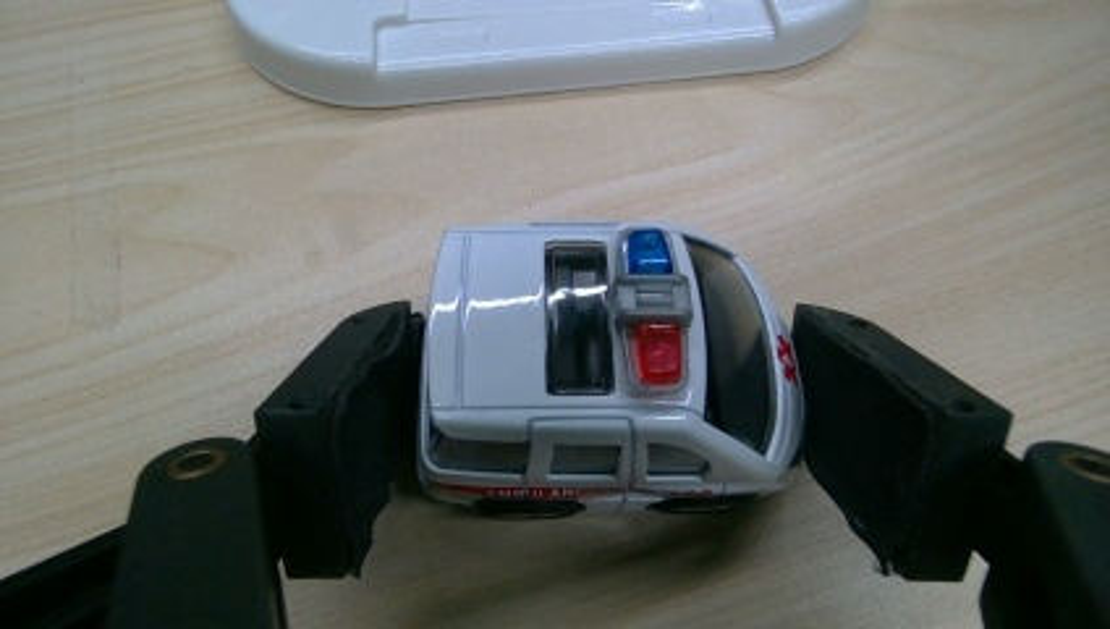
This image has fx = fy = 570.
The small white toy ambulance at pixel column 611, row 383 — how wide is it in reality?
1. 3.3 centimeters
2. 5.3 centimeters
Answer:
2
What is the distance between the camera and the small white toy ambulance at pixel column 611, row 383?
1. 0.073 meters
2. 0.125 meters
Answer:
1
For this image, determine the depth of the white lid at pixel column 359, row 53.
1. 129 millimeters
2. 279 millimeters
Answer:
1
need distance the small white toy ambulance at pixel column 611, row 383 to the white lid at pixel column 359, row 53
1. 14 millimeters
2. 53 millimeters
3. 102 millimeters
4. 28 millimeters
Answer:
3
